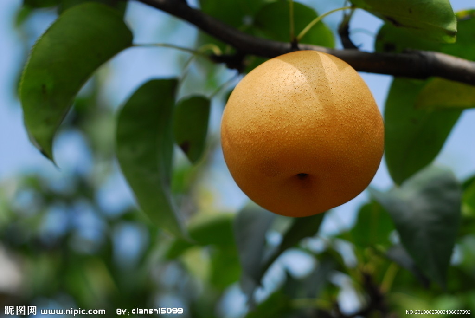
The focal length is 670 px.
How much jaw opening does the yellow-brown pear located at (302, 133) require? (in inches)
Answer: 3.0
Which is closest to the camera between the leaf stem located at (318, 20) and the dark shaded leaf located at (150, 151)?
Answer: leaf stem
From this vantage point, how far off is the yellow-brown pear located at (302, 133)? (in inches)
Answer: 11.6
